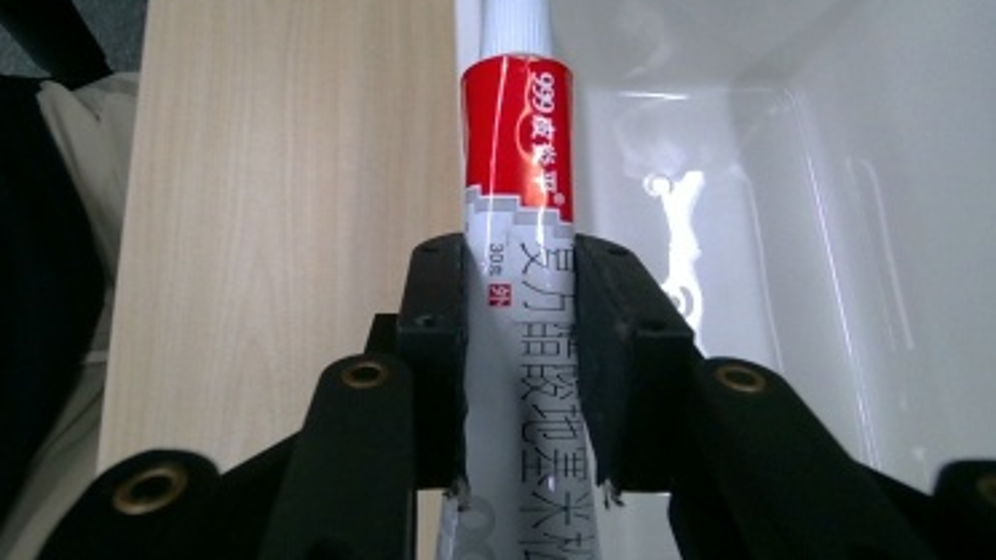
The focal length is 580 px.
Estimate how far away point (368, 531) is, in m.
0.047
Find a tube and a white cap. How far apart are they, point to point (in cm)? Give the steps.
Tube: pixel (526, 518), depth ≈ 7.8 cm
White cap: pixel (518, 22), depth ≈ 11.1 cm
Gap in the image plane ≈ 7.9 cm
Depth gap = 11.1 - 7.8 = 3.3 cm
Distance = sqrt(gap in the image plane^2 + depth gap^2) = sqrt(7.9^2 + 3.3^2) = 8.6 cm
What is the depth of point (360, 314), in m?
0.274
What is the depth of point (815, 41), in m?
0.267
